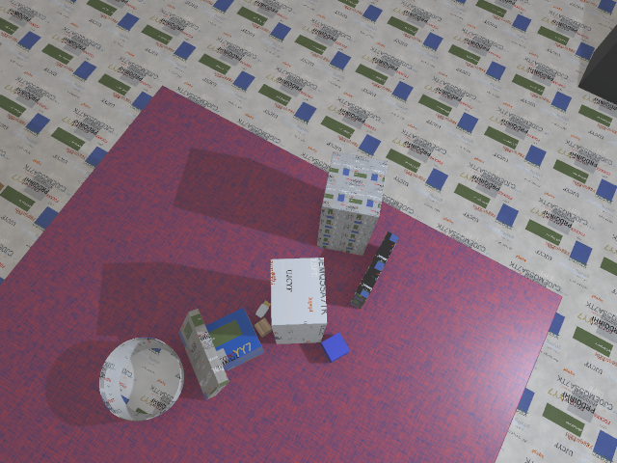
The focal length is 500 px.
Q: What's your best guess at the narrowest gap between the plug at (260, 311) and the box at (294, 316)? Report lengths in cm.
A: 1.1 centimeters
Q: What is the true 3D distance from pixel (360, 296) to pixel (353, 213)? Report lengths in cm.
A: 18.2 centimeters
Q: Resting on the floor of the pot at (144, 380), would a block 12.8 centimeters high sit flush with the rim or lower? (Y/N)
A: N
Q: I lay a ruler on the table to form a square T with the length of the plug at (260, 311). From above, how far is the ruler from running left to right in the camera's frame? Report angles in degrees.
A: 30°
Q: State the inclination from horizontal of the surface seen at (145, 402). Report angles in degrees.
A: 0°
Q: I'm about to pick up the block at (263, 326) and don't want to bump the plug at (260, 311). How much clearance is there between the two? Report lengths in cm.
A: 0.7 centimeters
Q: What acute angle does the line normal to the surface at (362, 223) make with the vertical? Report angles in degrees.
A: 90°
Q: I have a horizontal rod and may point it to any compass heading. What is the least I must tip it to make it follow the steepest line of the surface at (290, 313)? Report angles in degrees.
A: 0°
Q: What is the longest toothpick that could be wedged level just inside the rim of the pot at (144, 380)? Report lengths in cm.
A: 14.9 centimeters
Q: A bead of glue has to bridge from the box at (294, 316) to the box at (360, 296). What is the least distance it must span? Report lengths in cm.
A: 6.7 centimeters
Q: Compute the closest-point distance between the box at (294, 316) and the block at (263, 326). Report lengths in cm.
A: 0.8 centimeters
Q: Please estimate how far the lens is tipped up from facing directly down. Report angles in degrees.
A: 20°
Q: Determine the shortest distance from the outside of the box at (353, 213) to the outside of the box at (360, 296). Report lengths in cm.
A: 2.5 centimeters
